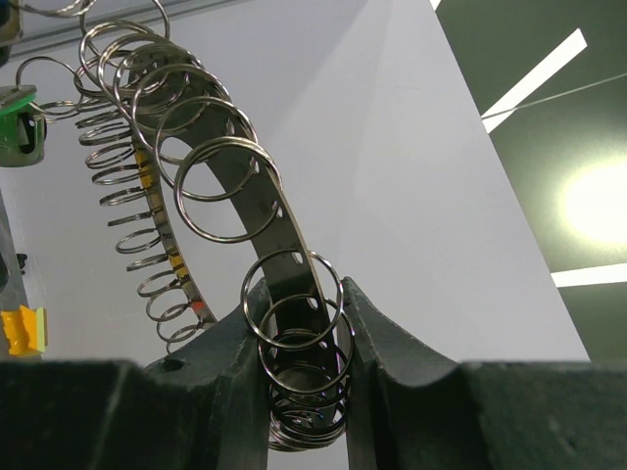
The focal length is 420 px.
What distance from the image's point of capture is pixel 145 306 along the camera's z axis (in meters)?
0.760

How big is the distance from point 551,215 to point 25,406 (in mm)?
2340

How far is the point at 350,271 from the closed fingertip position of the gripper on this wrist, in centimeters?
65.7

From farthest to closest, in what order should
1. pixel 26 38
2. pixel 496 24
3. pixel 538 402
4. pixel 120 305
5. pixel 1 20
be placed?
1. pixel 496 24
2. pixel 26 38
3. pixel 120 305
4. pixel 1 20
5. pixel 538 402

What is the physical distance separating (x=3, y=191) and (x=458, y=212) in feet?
2.833

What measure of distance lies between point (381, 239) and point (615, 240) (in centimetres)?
177.6

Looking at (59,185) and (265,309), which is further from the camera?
(59,185)

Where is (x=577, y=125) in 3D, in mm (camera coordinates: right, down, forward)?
(1290, -534, 2058)

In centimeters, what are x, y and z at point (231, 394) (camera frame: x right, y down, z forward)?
(-1.2, 2.4, 6.4)

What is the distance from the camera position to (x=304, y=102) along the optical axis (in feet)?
2.808

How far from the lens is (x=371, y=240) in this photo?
2.675 feet

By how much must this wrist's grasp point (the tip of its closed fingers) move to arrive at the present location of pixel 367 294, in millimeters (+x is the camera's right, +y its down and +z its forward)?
(104, 94, 646)

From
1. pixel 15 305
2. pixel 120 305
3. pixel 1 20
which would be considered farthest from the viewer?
pixel 120 305

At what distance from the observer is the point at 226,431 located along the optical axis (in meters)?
0.061

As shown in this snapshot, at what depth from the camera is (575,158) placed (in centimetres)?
204.8

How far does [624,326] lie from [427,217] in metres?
1.835

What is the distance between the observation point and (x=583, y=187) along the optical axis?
1950 millimetres

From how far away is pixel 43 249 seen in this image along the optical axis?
764mm

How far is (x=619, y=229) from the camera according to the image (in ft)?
6.231

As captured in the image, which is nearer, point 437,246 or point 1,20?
point 1,20

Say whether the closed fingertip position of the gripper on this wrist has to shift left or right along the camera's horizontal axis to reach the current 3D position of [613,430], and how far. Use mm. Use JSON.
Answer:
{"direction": "right", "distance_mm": 24}

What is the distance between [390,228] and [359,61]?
36.0cm

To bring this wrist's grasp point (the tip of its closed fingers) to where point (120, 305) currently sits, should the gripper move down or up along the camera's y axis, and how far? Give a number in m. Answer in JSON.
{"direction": "down", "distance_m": 0.109}

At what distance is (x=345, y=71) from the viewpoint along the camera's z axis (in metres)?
0.877

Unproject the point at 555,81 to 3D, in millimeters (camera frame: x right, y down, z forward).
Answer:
(1192, -754, 2072)

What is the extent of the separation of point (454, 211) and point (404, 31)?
1.324 ft

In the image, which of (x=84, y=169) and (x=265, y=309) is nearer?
(x=265, y=309)
